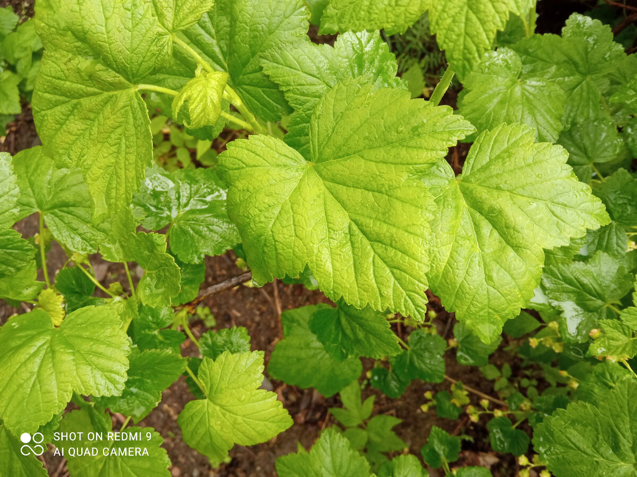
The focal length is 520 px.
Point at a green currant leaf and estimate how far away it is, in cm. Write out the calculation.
Location: (344, 197)
Endpoints: (254, 275), (449, 109)
Apparent span = √((449 - 254)² + (275 - 109)²) = 256 px
Actual span ≈ 9.7 cm
Depth = focal length × actual span / apparent span = 520 × 9.7 / 256 = 19.7 cm
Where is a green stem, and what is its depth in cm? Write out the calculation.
Location: (43, 251)
Endpoints: (40, 212), (47, 287)
Apparent span = √((47 - 40)² + (287 - 212)²) = 75 px
Actual span ≈ 4.0 cm
Depth = focal length × actual span / apparent span = 520 × 4.0 / 75 = 27.7 cm
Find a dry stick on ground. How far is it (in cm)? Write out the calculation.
Location: (218, 289)
Endpoints: (183, 306), (251, 272)
Apparent span = √((251 - 183)² + (306 - 272)²) = 76 px
Actual span ≈ 4.2 cm
Depth = focal length × actual span / apparent span = 520 × 4.2 / 76 = 28.7 cm
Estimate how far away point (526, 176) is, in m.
0.214
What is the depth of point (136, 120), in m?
0.207
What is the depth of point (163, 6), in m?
0.204
